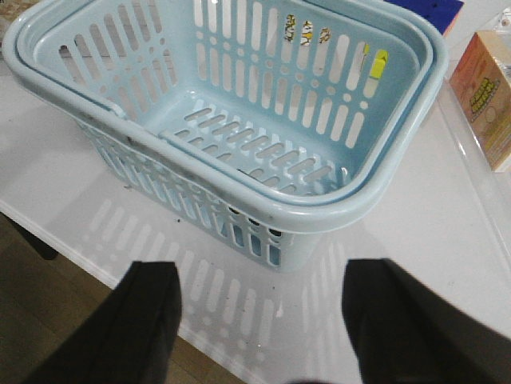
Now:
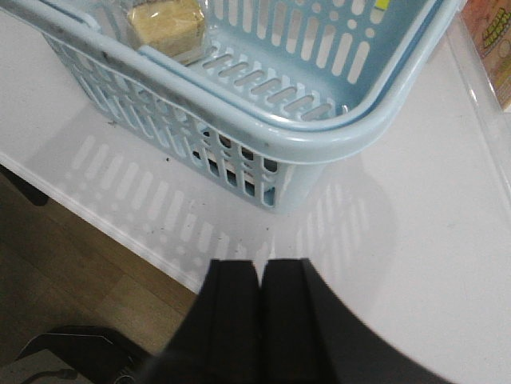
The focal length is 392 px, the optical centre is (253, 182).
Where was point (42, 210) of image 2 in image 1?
[51, 265]
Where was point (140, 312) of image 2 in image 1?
hidden
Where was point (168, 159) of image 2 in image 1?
[179, 220]
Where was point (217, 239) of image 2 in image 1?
[225, 298]
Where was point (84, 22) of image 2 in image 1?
[111, 110]
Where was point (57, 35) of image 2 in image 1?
[87, 121]
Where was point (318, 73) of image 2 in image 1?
[318, 137]
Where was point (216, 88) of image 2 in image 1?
[226, 167]
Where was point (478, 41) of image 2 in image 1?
[466, 106]
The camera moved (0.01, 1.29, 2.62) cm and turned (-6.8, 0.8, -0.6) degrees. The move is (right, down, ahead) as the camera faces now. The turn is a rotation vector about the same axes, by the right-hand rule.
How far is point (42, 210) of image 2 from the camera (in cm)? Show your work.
In image 1: (51, 265)
Lens distortion: small
Without the rotation = (51, 265) rotated by (6.8, -0.8, 0.6) degrees = (47, 216)
Parallax in y = 216 - 210 = 6 px, too small to triangulate
Depth ~ 130.7 cm
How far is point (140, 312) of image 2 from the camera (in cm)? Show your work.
In image 1: hidden, so can't triangulate
Depth ~ 118.4 cm
